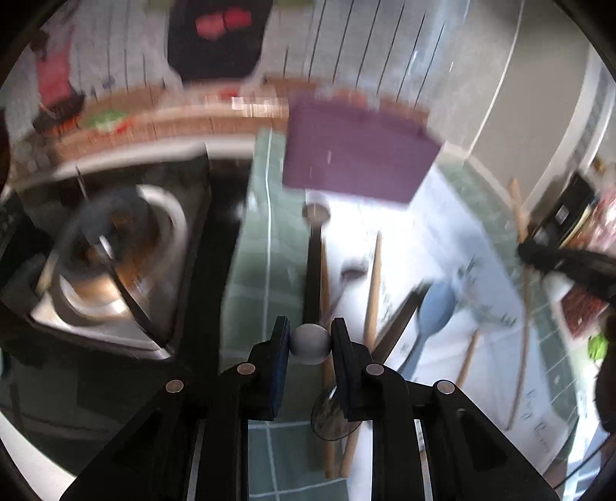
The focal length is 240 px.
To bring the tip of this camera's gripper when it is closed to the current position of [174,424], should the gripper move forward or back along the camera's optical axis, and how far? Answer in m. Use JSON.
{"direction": "back", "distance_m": 0.083}

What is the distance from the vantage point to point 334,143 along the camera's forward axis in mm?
230

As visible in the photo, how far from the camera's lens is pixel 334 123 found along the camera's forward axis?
0.210 meters

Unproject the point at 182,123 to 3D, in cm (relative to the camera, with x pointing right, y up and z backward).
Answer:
(-21.9, 23.7, -31.8)

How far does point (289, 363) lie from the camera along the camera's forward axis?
0.153 m

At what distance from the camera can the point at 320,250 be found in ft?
0.740

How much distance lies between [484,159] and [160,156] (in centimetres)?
62.5

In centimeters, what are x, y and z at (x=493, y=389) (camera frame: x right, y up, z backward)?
(18.5, -12.9, -15.6)

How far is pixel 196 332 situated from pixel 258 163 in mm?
225

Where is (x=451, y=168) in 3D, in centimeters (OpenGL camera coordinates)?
(30.8, 19.9, -41.8)

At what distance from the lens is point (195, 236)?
0.206 m

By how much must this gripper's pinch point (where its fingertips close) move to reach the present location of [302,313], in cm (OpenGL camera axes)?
(-0.5, -0.6, -5.2)

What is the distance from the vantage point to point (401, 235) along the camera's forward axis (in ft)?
0.876

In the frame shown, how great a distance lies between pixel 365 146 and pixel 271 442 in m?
0.279

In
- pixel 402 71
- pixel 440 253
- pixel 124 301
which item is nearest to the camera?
pixel 124 301

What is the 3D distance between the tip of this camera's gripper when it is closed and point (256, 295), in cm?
5.6

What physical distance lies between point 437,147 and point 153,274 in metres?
0.327

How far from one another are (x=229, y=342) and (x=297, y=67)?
0.386 metres

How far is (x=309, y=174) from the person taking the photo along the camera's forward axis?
10.27 inches

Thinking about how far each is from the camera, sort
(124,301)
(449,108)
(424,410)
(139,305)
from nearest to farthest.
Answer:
(424,410) < (124,301) < (139,305) < (449,108)

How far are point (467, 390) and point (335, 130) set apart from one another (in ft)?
0.934

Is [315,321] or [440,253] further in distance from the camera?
[440,253]

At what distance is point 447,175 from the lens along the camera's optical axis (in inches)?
16.17

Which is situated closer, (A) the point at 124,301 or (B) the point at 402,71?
(A) the point at 124,301

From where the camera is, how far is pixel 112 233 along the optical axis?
6.32 inches

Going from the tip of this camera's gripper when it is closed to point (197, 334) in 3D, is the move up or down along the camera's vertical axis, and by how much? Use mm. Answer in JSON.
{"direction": "down", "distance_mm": 20}

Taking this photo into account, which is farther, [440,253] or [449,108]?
[449,108]
